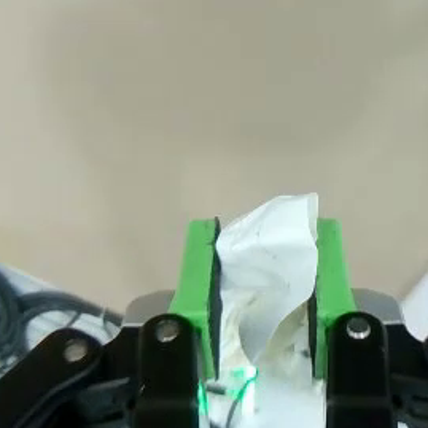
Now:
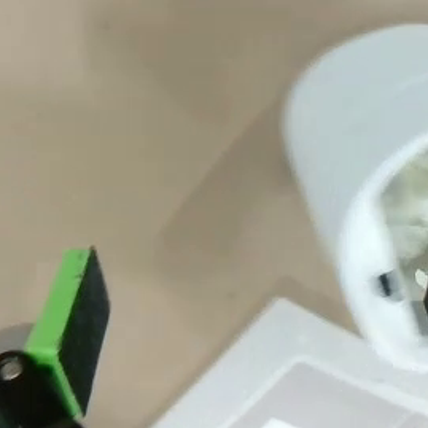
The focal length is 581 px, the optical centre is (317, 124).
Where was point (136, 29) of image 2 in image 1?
out of view
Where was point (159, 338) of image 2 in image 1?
out of view
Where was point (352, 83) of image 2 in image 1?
out of view
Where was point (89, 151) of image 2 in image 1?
[369, 29]
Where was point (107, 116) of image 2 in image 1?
out of view
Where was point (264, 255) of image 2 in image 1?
out of view
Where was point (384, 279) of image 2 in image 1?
out of view
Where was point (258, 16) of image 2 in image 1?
out of view
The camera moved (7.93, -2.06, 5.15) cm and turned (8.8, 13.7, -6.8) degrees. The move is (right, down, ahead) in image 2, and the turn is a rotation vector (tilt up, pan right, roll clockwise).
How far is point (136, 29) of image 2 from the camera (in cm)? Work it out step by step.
Same point in image 1: out of view, so can't triangulate
Estimated depth: about 29.9 cm
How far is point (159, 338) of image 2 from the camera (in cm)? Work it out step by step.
Same point in image 1: out of view, so can't triangulate
Estimated depth: about 37.8 cm
